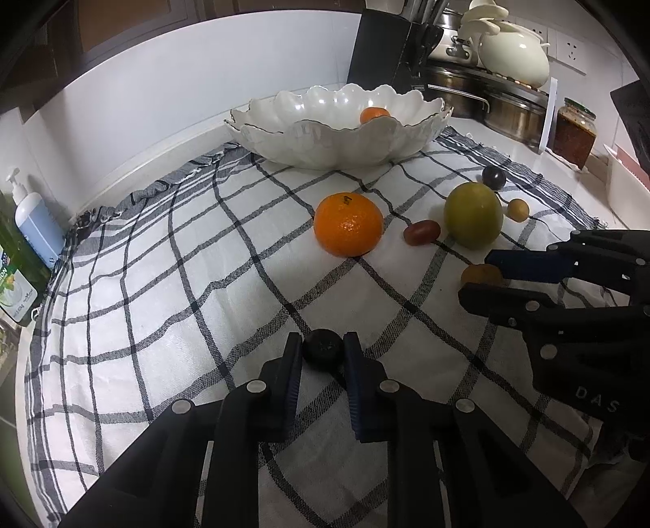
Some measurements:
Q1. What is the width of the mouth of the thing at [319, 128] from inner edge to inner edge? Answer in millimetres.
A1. 272

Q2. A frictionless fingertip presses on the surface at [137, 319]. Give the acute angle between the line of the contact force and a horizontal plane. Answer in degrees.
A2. 90

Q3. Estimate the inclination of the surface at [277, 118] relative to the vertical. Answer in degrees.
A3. 38

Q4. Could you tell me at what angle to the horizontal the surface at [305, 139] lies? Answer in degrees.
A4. 69

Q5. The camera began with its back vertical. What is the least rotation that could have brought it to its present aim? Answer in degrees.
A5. 47

